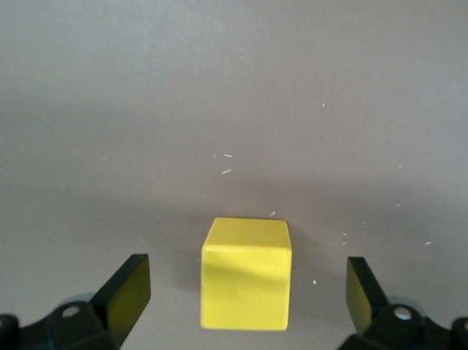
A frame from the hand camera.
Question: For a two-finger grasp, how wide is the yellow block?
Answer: 4.7cm

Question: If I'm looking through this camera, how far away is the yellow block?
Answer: 18.1cm

